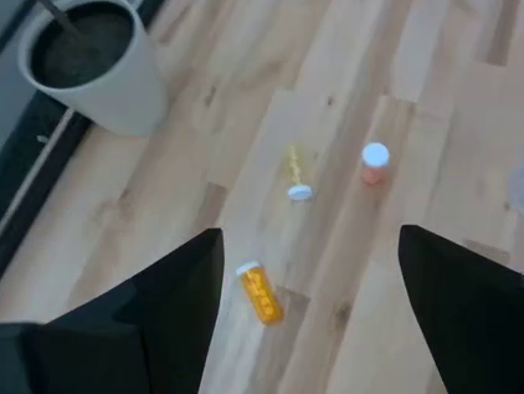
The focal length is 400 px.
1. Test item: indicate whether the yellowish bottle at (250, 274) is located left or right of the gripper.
Left
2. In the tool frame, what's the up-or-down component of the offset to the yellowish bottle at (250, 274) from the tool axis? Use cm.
19.2 centimeters down
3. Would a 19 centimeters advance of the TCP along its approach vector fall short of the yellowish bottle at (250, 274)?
Yes
